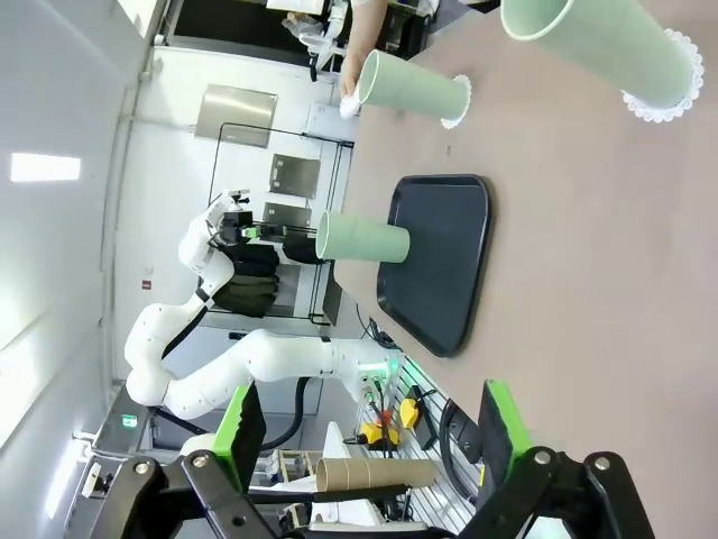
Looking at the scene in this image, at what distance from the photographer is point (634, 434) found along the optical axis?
26.9 cm

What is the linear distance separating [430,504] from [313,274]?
3.96m

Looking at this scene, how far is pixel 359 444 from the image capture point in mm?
1028

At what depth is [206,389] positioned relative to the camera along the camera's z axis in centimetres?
95.4

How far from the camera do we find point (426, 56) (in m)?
0.73

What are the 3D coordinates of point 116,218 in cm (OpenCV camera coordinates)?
(-256.0, -67.7, 366.0)

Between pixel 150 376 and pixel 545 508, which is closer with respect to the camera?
pixel 545 508

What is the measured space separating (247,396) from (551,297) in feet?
1.18

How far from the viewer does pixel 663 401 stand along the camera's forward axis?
24.9 centimetres

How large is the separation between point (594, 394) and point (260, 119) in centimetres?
427.7

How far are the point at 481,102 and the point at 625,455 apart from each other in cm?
49.7

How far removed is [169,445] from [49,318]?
8.349 ft

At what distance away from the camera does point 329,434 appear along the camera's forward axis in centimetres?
138.8

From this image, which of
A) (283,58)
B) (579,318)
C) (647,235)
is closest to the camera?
(647,235)

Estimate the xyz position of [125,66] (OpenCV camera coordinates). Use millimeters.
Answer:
(-2259, -2066, 3017)

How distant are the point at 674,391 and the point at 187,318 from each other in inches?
43.51

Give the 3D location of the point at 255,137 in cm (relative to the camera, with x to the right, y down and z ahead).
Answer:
(-112.5, -154.0, 400.3)

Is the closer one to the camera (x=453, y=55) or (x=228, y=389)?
(x=453, y=55)

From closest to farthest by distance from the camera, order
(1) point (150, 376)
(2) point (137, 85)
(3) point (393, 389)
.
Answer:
(1) point (150, 376) < (3) point (393, 389) < (2) point (137, 85)

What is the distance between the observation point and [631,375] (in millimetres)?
286

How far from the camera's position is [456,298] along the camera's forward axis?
0.57 meters

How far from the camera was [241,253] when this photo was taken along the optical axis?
13.218 ft

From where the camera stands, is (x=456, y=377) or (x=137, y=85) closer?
(x=456, y=377)
